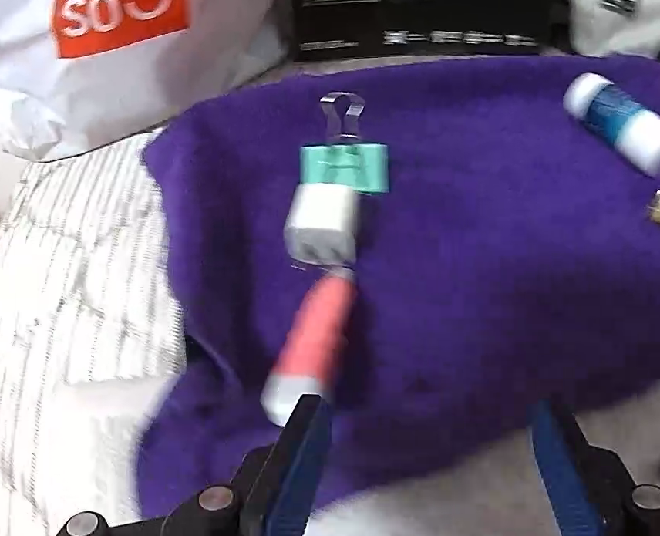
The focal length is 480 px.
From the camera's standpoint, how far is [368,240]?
0.228m

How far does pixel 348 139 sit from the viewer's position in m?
0.271

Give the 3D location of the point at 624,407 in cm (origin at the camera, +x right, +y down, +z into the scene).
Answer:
(12.3, 6.0, 16.7)

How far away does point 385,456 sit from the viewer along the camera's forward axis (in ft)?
0.497

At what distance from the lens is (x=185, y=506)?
7.7 centimetres

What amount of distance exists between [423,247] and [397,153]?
0.230 feet

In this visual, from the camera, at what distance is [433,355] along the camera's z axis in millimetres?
189

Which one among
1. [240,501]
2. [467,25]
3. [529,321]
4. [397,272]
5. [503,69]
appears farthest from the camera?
[467,25]

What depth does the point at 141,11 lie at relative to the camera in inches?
8.78

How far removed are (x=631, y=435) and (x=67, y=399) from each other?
0.837ft

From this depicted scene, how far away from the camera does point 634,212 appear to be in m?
0.225

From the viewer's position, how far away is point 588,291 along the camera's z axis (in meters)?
0.199

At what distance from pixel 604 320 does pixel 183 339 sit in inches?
7.09

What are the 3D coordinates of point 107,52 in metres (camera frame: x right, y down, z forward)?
(-0.138, -0.124, 0.238)

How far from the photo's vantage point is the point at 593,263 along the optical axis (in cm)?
20.8

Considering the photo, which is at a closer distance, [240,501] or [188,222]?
[240,501]

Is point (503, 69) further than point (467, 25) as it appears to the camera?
No

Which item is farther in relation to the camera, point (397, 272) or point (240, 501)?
point (397, 272)

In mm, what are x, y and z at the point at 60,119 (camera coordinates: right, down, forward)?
(-190, -99, 277)

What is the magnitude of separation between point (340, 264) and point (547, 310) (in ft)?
0.318

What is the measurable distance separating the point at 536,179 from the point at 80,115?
11.52 inches

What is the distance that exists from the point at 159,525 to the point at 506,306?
0.169 metres

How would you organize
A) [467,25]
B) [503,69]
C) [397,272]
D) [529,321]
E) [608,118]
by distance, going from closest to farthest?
[529,321], [397,272], [608,118], [503,69], [467,25]
